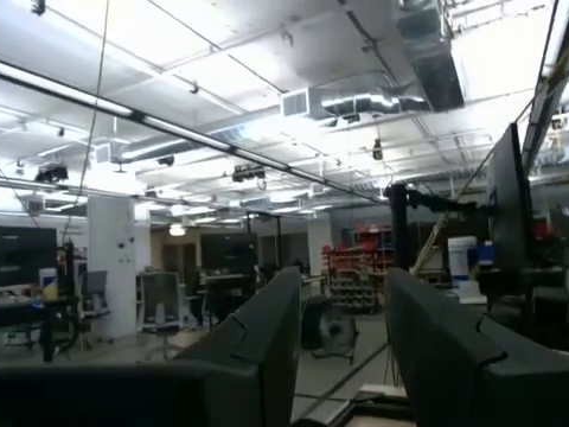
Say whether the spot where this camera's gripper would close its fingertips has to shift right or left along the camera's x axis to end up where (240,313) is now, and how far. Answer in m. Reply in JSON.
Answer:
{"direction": "left", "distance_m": 0.026}

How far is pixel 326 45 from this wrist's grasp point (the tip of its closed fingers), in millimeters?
3193

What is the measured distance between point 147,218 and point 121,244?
19.58 inches

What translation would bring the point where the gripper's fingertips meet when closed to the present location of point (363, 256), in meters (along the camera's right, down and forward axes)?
(0.929, 0.497, 4.432)

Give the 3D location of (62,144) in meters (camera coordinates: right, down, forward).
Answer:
(-2.238, -0.701, 4.007)

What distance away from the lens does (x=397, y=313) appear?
9.1 centimetres

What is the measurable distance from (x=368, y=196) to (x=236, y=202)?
1719mm

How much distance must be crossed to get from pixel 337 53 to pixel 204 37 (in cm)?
104.0

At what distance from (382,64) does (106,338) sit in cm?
399.7

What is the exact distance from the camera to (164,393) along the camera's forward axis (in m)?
0.04

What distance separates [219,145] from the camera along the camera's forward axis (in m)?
4.16

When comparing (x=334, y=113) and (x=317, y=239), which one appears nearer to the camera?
(x=334, y=113)

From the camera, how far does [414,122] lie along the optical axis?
422.7 centimetres

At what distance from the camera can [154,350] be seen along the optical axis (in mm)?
3797

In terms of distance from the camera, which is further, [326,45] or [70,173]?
[70,173]

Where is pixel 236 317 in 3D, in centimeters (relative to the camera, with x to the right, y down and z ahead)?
(-0.9, 2.0, 7.5)

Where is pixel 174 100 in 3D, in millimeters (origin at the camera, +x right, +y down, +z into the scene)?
(-983, -1022, 3533)

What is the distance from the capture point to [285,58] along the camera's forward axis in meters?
3.11

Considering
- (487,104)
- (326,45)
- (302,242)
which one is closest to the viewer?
(326,45)

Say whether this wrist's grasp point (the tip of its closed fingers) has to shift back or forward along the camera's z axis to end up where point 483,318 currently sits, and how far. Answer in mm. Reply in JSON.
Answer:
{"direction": "back", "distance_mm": 38}

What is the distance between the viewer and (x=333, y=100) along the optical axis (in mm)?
3450

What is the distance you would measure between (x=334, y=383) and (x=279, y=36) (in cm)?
262.8

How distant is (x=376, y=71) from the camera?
332.7 centimetres

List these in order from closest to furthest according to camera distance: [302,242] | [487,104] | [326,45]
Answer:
[326,45] → [487,104] → [302,242]

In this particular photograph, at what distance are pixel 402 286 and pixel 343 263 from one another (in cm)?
453.9

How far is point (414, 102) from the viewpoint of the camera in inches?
137.45

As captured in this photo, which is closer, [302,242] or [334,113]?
[334,113]
